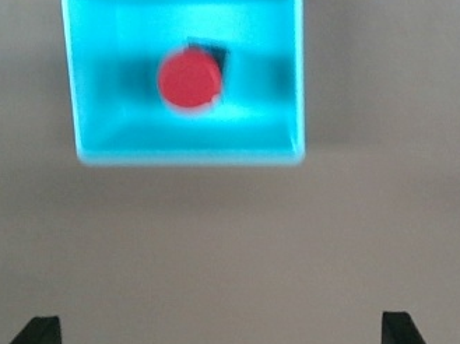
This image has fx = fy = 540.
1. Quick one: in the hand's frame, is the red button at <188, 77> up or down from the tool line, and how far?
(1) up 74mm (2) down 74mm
1
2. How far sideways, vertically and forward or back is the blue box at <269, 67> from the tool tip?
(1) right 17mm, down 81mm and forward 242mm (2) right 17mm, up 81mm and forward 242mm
2
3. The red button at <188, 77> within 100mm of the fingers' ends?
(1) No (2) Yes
1
